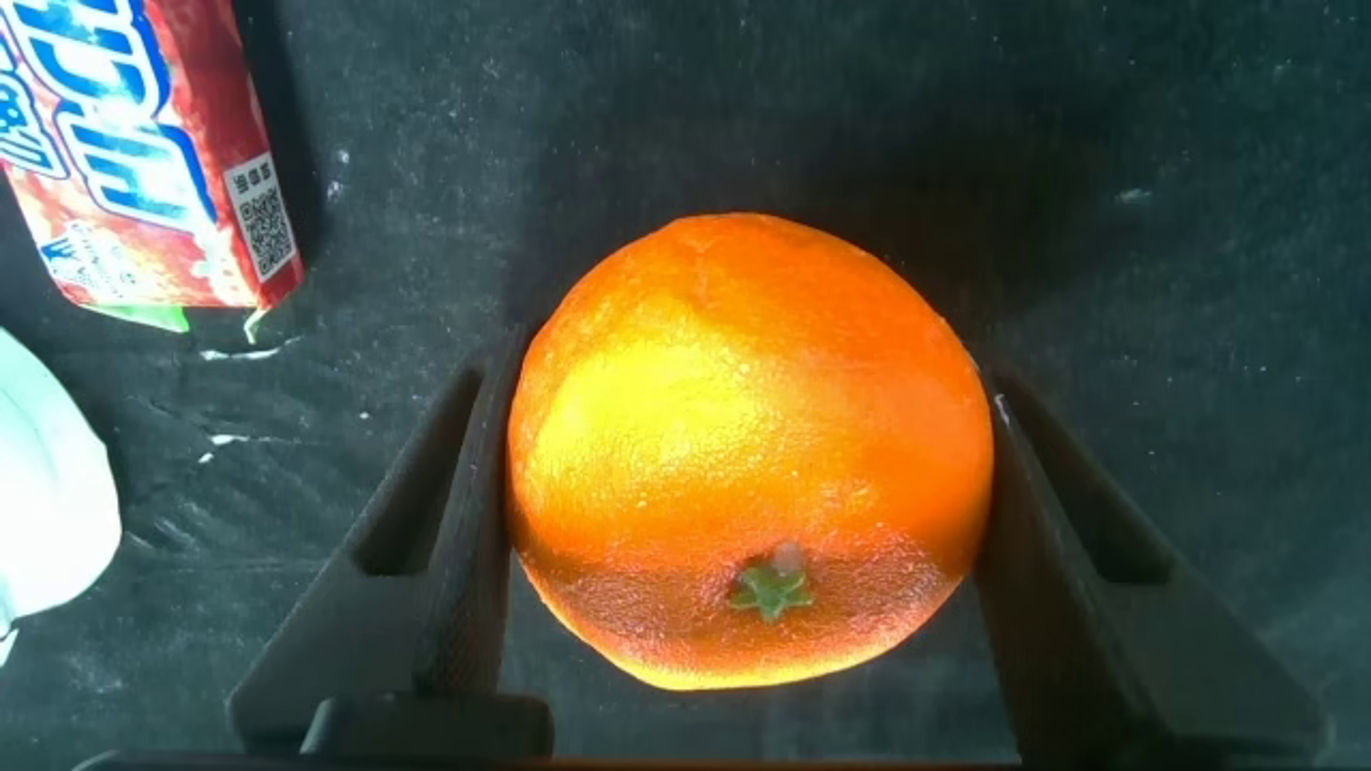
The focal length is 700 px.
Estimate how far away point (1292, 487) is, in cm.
15.6
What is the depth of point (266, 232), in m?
0.103
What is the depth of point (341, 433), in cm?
13.6
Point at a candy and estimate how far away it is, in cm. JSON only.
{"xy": [136, 153], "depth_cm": 8.8}
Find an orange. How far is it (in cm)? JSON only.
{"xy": [750, 418], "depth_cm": 7.9}
